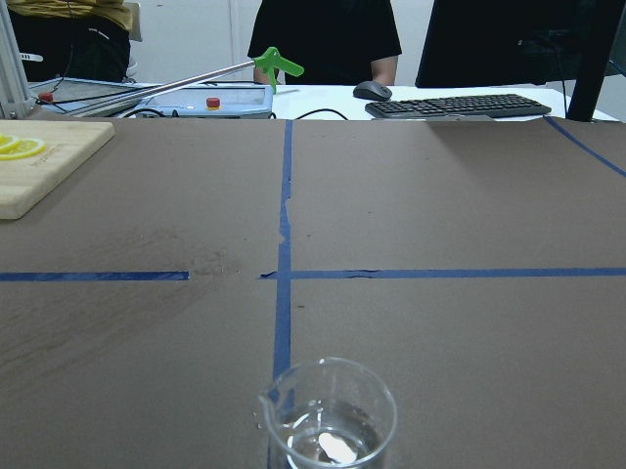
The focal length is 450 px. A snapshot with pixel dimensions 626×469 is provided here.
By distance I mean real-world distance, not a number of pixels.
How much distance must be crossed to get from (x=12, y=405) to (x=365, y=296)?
0.218 m

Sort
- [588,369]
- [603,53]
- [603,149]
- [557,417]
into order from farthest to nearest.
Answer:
[603,53] > [603,149] > [588,369] > [557,417]

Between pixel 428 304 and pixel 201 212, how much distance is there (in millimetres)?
226

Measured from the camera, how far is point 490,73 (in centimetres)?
75.9

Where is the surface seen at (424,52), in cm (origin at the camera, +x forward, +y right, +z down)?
(69.9, 17.1, -28.0)

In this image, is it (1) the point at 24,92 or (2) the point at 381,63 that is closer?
(1) the point at 24,92

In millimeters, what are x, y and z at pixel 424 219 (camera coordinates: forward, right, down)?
(425, 103, -13)

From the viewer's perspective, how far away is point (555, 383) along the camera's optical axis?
0.259 metres

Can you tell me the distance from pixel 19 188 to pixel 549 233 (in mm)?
488

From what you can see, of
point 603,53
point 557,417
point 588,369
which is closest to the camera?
point 557,417

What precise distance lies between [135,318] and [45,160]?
0.914 feet

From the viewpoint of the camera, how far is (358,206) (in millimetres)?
444

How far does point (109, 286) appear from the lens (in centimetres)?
32.5

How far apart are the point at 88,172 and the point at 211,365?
33.1 cm

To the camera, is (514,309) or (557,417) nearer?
(557,417)

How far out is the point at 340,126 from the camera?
658 mm

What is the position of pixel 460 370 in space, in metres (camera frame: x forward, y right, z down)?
(0.266, 0.086, 0.081)

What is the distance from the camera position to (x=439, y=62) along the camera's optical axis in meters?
0.708

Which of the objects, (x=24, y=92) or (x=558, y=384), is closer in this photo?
(x=558, y=384)

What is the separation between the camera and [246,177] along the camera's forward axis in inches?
19.56

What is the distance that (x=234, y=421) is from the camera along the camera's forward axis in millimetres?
231

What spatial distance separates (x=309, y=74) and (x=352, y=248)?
4.381 ft

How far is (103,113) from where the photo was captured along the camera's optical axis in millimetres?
967
